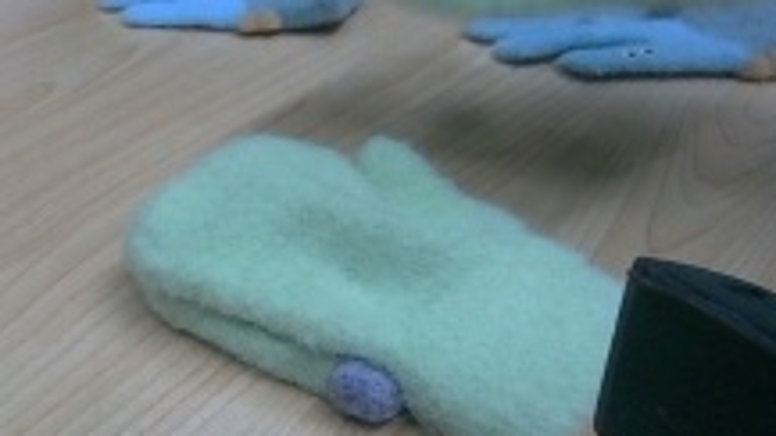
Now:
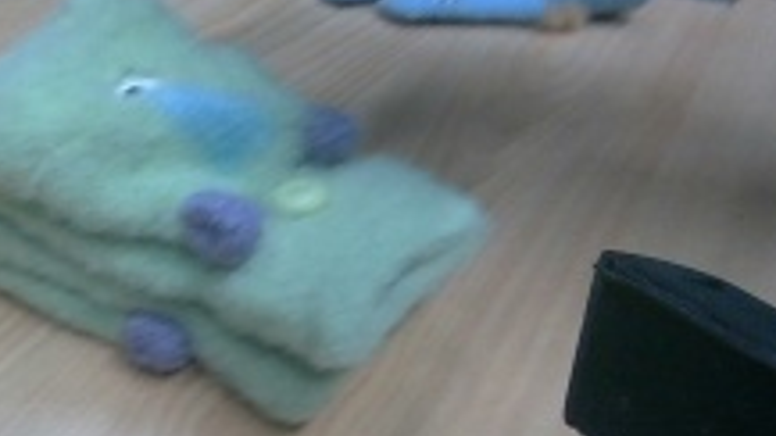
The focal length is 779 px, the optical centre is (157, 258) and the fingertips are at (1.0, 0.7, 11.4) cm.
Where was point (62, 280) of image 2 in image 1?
[266, 328]
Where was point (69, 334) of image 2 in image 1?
[272, 382]
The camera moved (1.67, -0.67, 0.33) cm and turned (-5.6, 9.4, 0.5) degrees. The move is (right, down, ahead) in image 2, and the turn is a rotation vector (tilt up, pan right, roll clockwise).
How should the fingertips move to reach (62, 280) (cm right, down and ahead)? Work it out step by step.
Same point in image 1: (266, 328)
Lens distortion: small
Without the rotation = (266, 328) rotated by (5.6, -9.4, -0.5) degrees = (137, 251)
Disparity in x = 137 - 62 = 75 px
Pixels from centre = 137 - 157 = -20 px
Depth = (focal length * move right - pixels from centre * move ahead) / disparity = (779 * 1.67 - (-20) * 0.33) / 75 = (1300.93 - (-6.6)) / 75 = 1307.53 / 75 = 17.4 cm
Right of the camera = (x - centre x) * depth / focal length = (62 - 157) * 17.4 / 779 = -2.1 cm
Down from the camera = (y - centre y) * depth / focal length = (280 - 258) * 17.4 / 779 = 0.5 cm
Offset = (right, down, depth) - fingertips = (-2.1, 0.5, 17.4) - (1.0, 0.7, 11.4) = (-3.1, -0.2, 6.0) cm
Would the fingertips close on that exact spot? no
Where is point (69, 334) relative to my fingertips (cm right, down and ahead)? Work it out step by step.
Same point in image 1: (272, 382)
Lens distortion: small
Without the rotation = (272, 382) rotated by (5.6, -9.4, -0.5) degrees = (143, 303)
Disparity in x = 143 - 69 = 74 px
Pixels from centre = 143 - 157 = -14 px
Depth = (focal length * move right - pixels from centre * move ahead) / disparity = (779 * 1.67 - (-14) * 0.33) / 74 = (1300.93 - (-4.62)) / 74 = 1305.55 / 74 = 17.6 cm
Right of the camera = (x - centre x) * depth / focal length = (69 - 157) * 17.6 / 779 = -2.0 cm
Down from the camera = (y - centre y) * depth / focal length = (334 - 258) * 17.6 / 779 = 1.7 cm
Offset = (right, down, depth) - fingertips = (-2.0, 1.7, 17.6) - (1.0, 0.7, 11.4) = (-3.0, 1.0, 6.2) cm
Would the fingertips close on that exact spot? no
